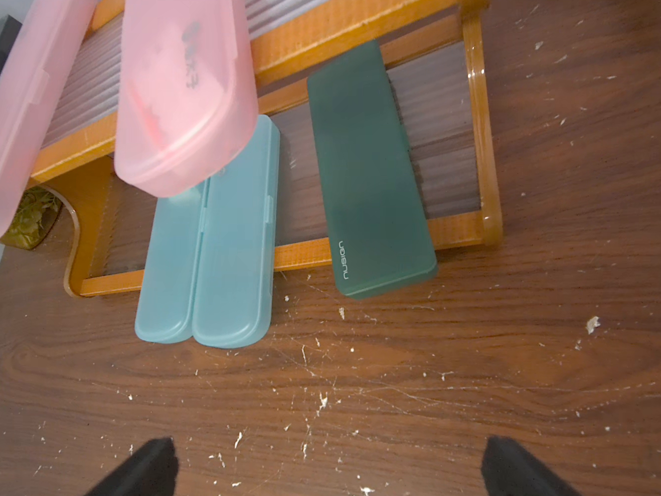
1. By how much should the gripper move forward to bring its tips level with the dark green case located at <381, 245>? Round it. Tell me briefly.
Close to 15 cm.
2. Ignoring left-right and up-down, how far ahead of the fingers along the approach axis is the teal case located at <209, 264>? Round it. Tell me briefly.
22 cm ahead.
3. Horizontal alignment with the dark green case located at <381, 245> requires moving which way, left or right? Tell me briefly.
Right.
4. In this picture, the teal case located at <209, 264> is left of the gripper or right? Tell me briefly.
I'd say left.
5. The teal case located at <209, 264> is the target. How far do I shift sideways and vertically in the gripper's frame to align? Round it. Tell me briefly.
You'd move 10 cm to the left and 5 cm down.
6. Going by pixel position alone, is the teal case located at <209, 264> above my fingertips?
Yes.
